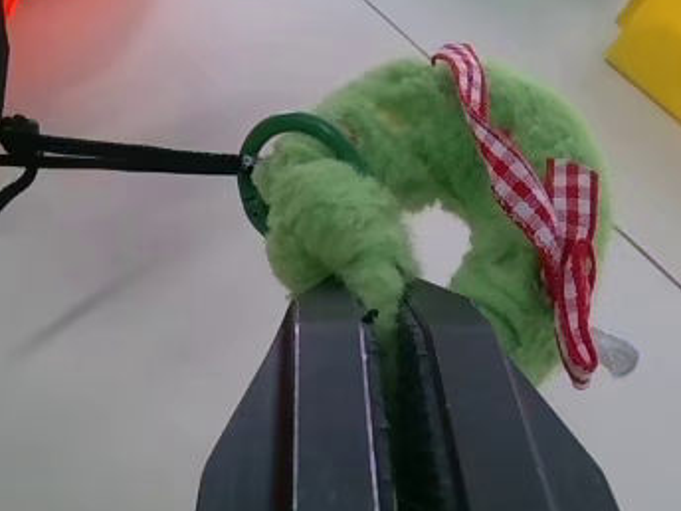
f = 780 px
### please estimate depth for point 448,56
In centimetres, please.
approximately 12.7 cm

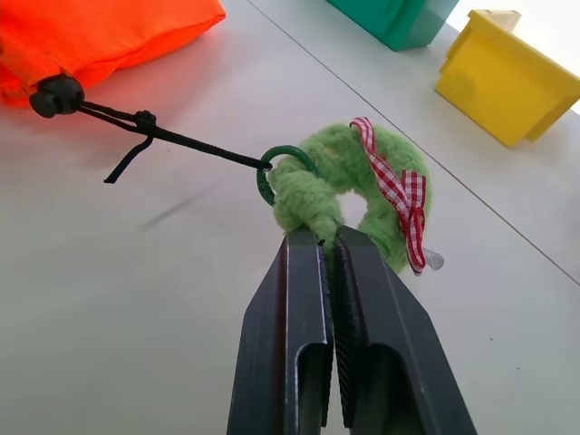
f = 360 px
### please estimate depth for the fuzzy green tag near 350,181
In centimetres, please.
approximately 12.3 cm

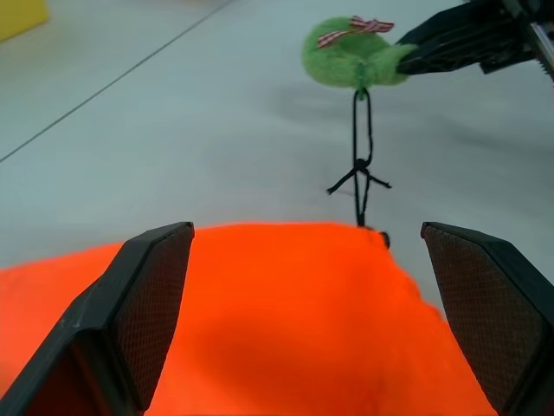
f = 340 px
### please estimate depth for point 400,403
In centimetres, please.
approximately 12.8 cm

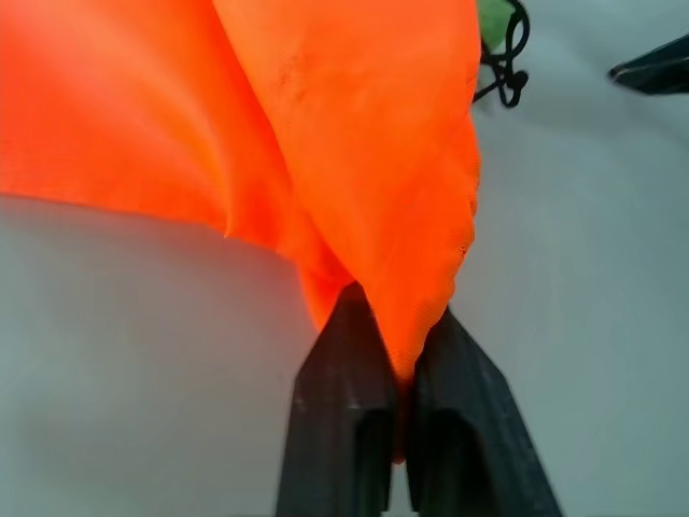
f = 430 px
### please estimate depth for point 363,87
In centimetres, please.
approximately 8.7 cm

